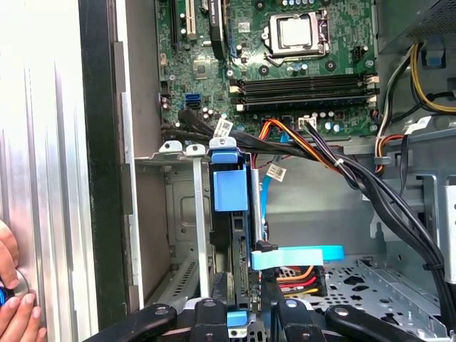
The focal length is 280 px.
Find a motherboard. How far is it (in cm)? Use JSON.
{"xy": [243, 62], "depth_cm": 32.0}
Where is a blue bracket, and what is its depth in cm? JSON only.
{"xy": [314, 256], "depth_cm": 14.7}
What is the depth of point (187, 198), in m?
0.340
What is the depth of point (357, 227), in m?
0.336
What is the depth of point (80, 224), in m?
0.352
